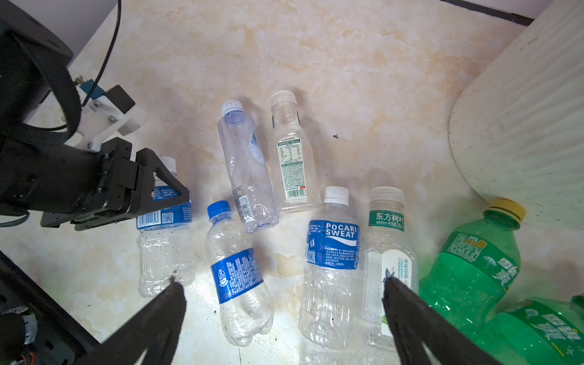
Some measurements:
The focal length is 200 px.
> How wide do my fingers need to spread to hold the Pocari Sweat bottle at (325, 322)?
55 mm
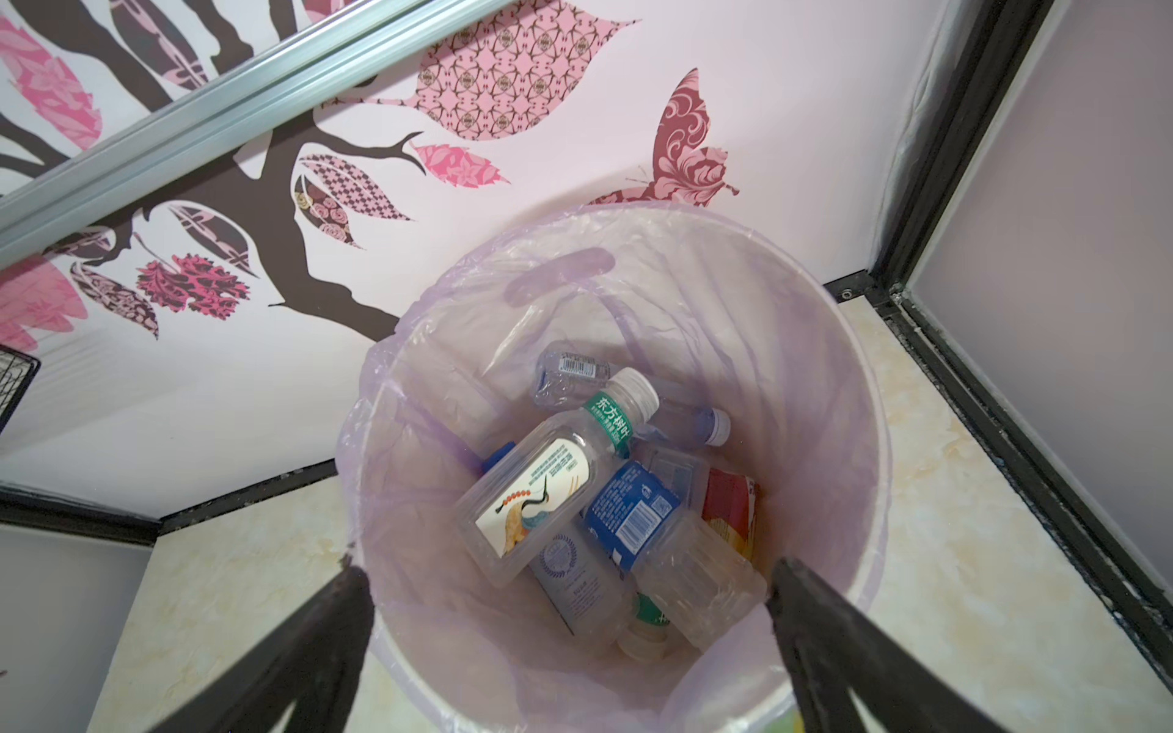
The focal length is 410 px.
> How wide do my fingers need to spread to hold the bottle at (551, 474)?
59 mm
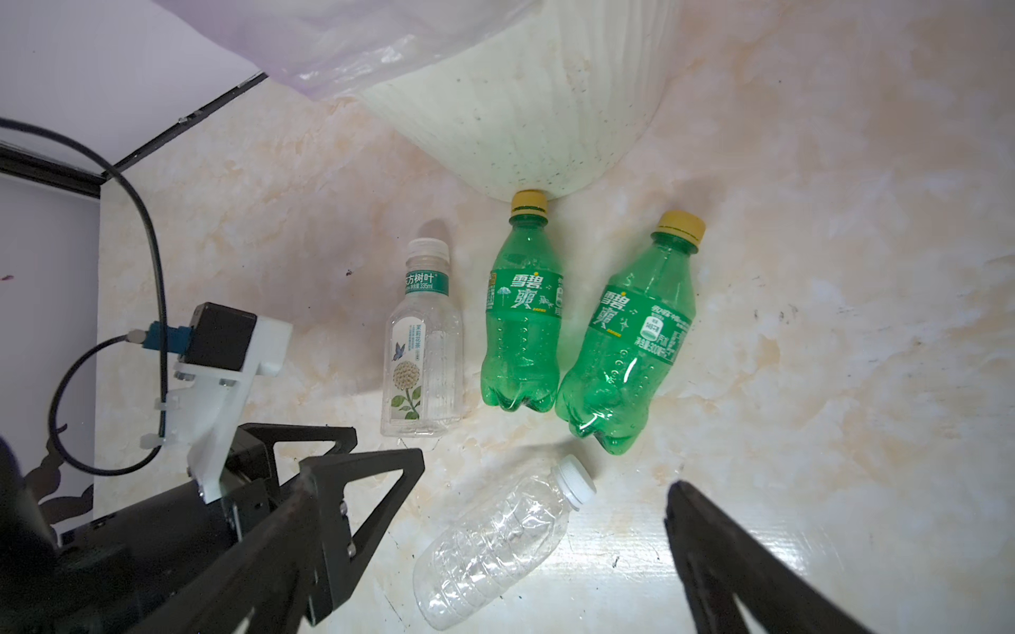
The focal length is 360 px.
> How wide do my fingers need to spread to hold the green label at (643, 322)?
31 mm
